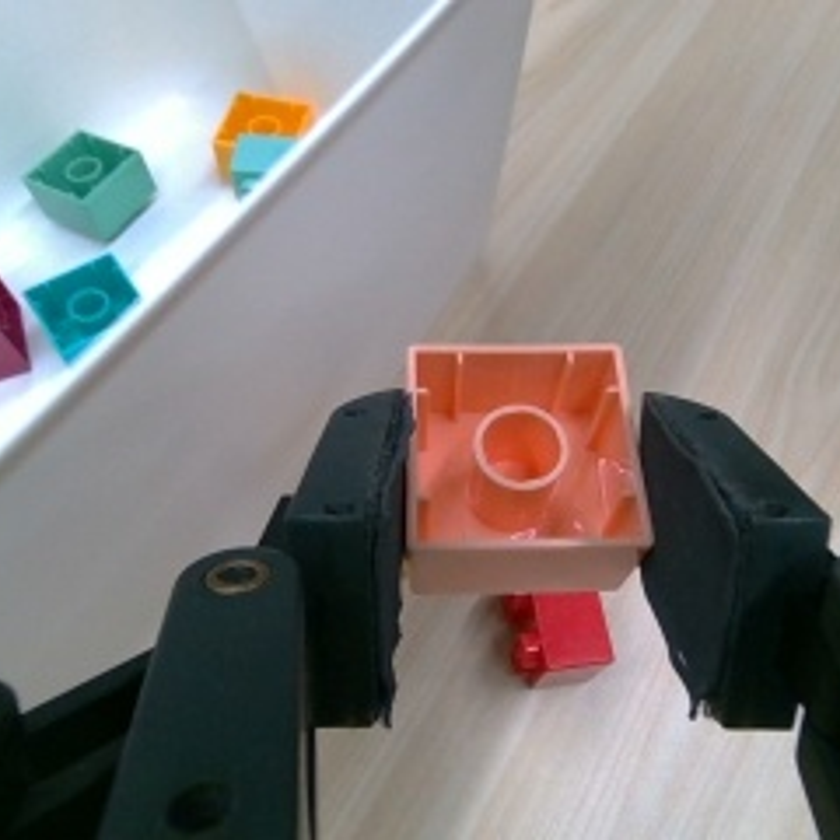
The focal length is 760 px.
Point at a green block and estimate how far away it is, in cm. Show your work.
Location: (92, 187)
Endpoints: (59, 148), (131, 220)
Size in pixels = √((131 - 59)² + (220 - 148)²) = 102 px
Real size ≈ 3.8 cm
Depth = focal length × real size / size in pixels = 760 × 3.8 / 102 = 28.3 cm
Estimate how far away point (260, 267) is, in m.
0.133
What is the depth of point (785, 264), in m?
0.320
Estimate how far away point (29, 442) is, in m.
0.101
